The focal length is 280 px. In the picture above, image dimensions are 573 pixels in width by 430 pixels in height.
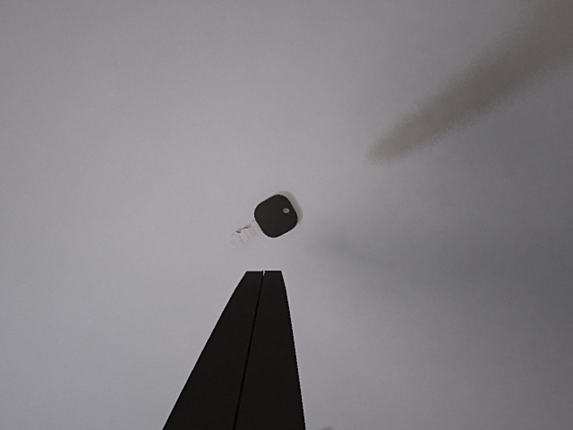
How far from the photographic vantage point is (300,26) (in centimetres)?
14.6

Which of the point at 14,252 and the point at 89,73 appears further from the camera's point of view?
the point at 14,252

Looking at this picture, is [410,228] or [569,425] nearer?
[410,228]

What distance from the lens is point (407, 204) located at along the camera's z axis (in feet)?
0.56

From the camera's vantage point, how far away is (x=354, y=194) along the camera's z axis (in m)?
0.17

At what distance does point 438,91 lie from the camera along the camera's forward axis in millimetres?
154

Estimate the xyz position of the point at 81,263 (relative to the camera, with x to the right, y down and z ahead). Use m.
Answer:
(-0.132, 0.031, 0.179)

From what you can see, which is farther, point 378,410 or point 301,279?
point 378,410

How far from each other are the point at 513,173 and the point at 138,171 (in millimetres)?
223

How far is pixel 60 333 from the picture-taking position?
192 mm

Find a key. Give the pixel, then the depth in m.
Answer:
(269, 220), 0.169 m

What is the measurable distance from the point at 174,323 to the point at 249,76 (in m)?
0.17

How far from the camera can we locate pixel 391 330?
0.19 metres

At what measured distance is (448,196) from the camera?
168mm

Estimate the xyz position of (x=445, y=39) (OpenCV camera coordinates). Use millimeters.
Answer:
(85, -93, 148)

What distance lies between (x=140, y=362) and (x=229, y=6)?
0.23 m

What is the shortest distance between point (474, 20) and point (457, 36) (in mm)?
11

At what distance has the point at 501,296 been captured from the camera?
18.5 cm
